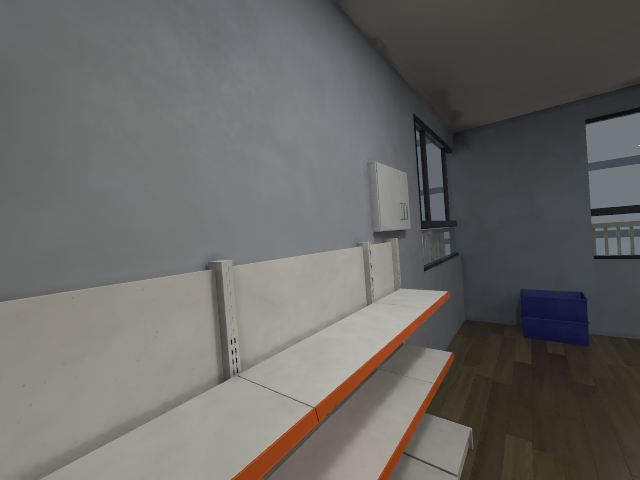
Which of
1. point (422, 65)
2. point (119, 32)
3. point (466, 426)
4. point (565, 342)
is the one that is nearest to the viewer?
point (119, 32)

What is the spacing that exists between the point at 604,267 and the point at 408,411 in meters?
3.543

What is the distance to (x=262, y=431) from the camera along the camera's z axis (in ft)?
1.971

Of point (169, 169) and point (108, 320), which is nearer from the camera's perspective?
point (108, 320)

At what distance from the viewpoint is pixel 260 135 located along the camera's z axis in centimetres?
110.6

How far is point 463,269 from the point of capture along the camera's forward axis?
409.4cm

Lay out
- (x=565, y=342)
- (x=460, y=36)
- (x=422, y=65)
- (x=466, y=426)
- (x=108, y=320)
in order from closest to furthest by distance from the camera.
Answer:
(x=108, y=320)
(x=466, y=426)
(x=460, y=36)
(x=422, y=65)
(x=565, y=342)

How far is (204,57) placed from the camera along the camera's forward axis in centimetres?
92.7

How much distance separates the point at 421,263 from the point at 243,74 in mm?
2200

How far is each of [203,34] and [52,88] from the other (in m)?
0.514

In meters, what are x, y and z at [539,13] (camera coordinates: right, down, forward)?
(1.475, -1.522, 1.836)

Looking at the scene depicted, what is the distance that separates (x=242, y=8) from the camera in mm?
1066

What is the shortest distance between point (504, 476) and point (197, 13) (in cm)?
260.7

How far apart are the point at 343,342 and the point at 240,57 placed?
1.167 m

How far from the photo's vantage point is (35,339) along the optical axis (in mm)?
548

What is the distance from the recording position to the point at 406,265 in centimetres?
231.2

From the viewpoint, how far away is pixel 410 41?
201.4 centimetres

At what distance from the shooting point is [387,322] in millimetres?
1255

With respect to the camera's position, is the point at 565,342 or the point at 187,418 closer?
the point at 187,418

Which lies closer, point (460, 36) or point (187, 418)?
point (187, 418)

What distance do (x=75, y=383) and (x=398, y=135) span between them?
7.938 feet

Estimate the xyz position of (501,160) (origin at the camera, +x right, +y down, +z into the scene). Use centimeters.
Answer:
(247.9, -108.6, 373.2)

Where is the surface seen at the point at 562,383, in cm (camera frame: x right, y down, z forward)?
(208.4, 123.3, 234.7)
